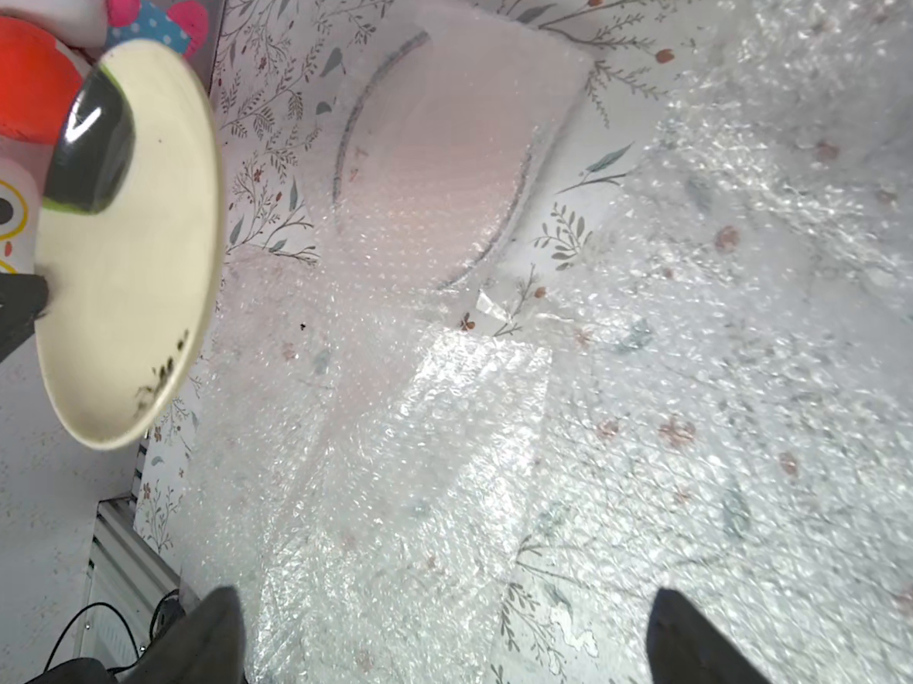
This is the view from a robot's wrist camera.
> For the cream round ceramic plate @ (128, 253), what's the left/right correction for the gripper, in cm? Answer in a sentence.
Seen from the wrist camera, the cream round ceramic plate @ (128, 253) is offset from the fingertips by 14.3 cm to the left.
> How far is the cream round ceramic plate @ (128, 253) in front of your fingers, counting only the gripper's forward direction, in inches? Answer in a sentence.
The forward distance from the fingertips along the tool axis to the cream round ceramic plate @ (128, 253) is 6.2 in.
